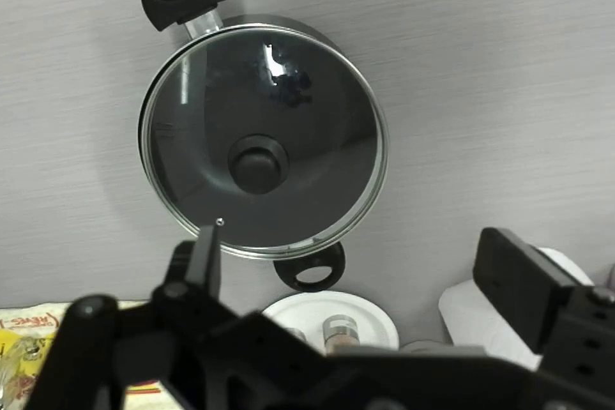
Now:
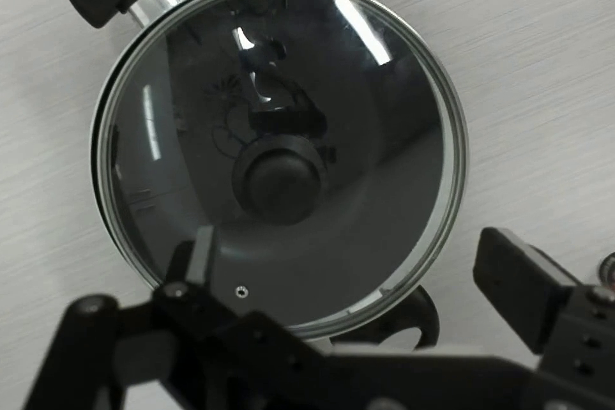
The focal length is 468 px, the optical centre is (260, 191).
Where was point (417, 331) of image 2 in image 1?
[329, 269]
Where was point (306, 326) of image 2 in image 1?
[259, 249]
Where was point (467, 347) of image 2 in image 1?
[374, 283]
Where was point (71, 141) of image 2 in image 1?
[123, 81]
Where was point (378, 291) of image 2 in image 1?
[311, 239]
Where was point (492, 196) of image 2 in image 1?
[420, 188]
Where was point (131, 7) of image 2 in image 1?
[186, 23]
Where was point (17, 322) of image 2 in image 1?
[63, 194]
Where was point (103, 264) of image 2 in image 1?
[131, 170]
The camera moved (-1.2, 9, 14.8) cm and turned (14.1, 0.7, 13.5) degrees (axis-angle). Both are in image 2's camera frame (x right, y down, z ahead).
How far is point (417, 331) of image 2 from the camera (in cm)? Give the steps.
In image 1: (329, 269)
Lens distortion: small
Without the rotation = (329, 269) rotated by (-14.1, -0.7, -13.5) degrees = (359, 374)
Shift in x = 359 - 417 = -58 px
Pixels from centre = 359 - 260 = 99 px
Depth = (focal length * move right - pixels from centre * move ahead) / shift = (468 * (-1.2) - 99 * 14.8) / (-58) = (-561.6 - 1465.2) / (-58) = -2026.8 / (-58) = 34.9 cm
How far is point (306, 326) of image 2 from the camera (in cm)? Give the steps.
In image 1: (259, 249)
Lens distortion: small
Without the rotation = (259, 249) rotated by (-14.1, -0.7, -13.5) degrees = (282, 370)
Shift in y = 370 - 326 = 44 px
Pixels from centre = 370 - 191 = 179 px
Depth = (focal length * move down - pixels from centre * move ahead) / shift = (468 * 9 - 179 * 14.8) / 44 = (4212 - 2649.2) / 44 = 1562.8 / 44 = 35.5 cm
